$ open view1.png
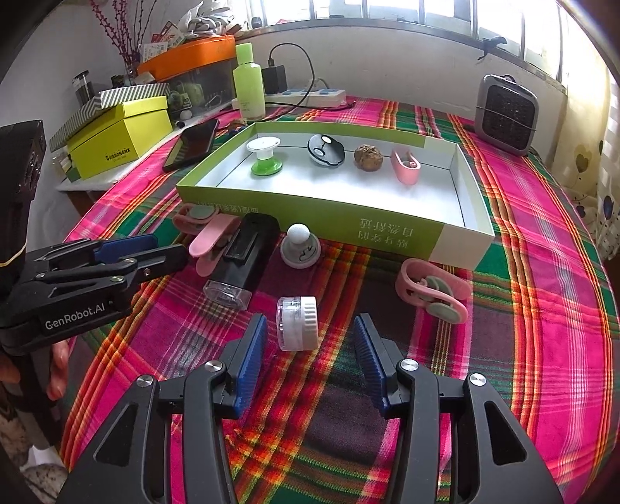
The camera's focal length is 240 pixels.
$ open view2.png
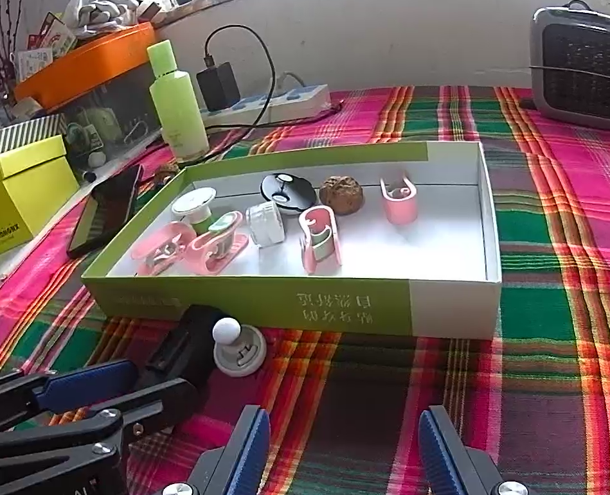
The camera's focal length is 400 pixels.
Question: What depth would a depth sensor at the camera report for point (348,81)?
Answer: About 632 mm.

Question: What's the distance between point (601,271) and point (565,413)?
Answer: About 95 mm.

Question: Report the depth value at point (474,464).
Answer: About 77 mm.

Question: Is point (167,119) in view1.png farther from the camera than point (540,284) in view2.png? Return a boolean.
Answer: True

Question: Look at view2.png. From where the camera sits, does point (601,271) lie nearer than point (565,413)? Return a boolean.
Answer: False

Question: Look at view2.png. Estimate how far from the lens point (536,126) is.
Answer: About 348 mm.

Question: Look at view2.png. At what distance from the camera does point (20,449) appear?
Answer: About 90 mm.

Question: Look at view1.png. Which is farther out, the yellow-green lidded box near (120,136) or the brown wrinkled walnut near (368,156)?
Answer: The yellow-green lidded box.

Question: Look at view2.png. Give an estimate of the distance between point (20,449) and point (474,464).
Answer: About 134 mm.

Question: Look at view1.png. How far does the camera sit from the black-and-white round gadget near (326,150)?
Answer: About 224 mm.

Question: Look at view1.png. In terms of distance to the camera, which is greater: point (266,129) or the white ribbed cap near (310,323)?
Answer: Point (266,129).

